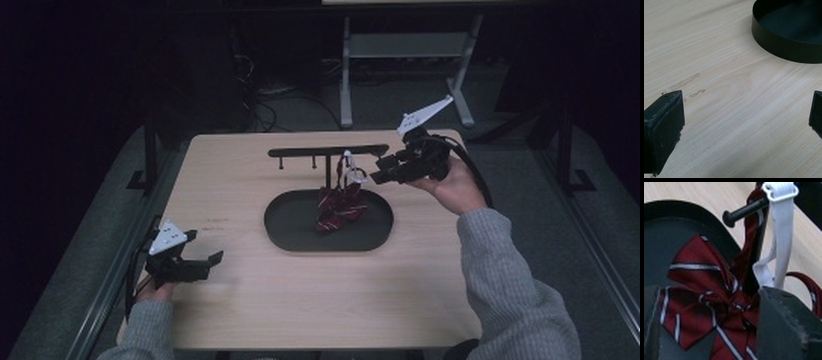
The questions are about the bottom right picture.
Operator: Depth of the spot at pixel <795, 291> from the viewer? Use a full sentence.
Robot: The distance between the lens and the spot at pixel <795, 291> is 34.5 cm.
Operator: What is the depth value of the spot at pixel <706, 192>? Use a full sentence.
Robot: Relative to the camera, the spot at pixel <706, 192> sits at a depth of 42.0 cm.
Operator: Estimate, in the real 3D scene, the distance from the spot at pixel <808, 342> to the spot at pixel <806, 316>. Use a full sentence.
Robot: Taking depth into account, the spot at pixel <808, 342> and the spot at pixel <806, 316> are 1.2 cm apart.
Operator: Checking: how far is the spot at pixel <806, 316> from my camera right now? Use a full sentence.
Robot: The distance between the lens and the spot at pixel <806, 316> is 8.4 cm.
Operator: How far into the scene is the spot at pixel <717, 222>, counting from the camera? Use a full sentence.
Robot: The spot at pixel <717, 222> is at a depth of 35.4 cm.
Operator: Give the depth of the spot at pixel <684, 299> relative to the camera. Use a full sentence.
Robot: The camera sees the spot at pixel <684, 299> at a depth of 29.8 cm.
